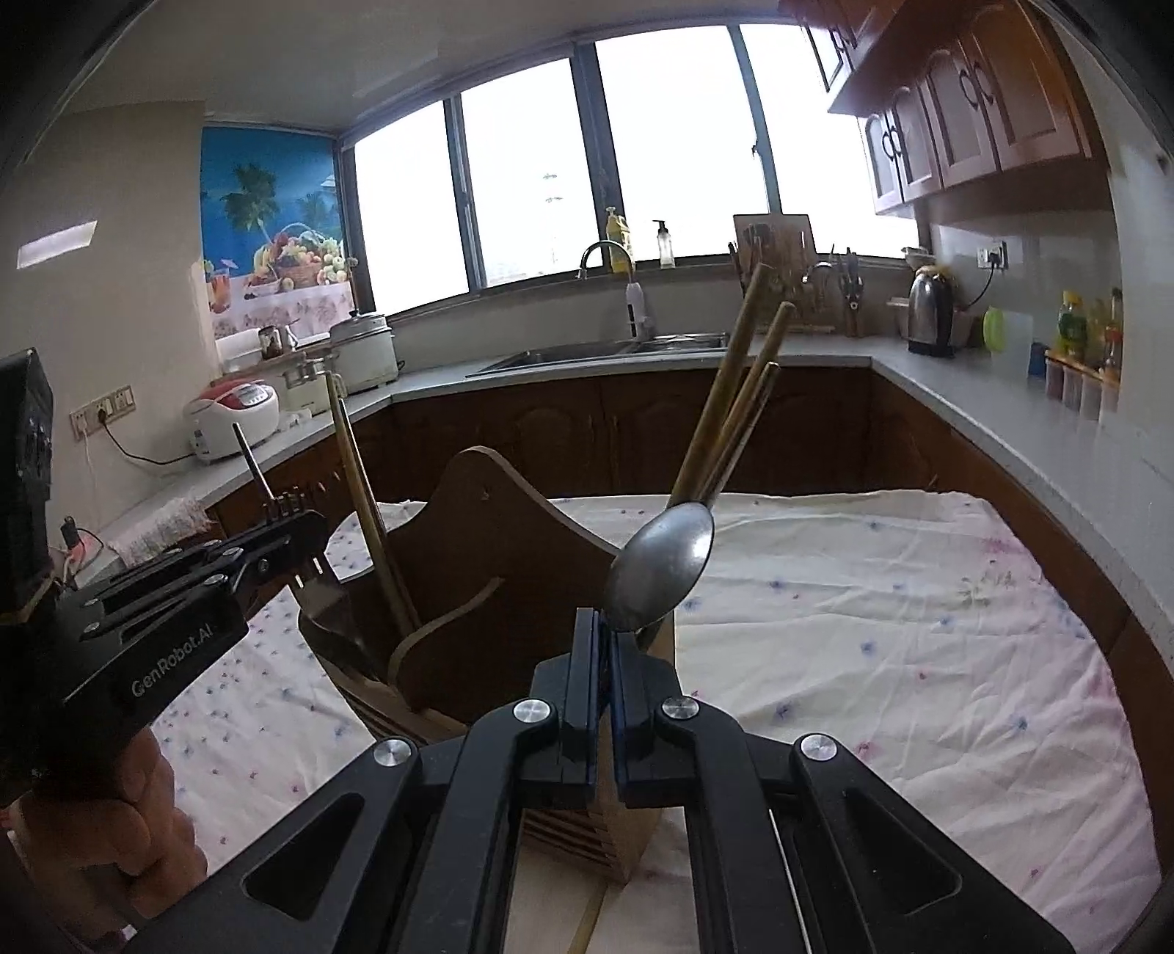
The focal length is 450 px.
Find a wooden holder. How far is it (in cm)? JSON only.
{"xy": [505, 588], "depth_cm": 17.5}
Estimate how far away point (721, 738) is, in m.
0.068
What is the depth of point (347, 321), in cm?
148.4
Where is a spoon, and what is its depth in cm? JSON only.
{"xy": [661, 568], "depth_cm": 10.3}
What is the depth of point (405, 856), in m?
0.050
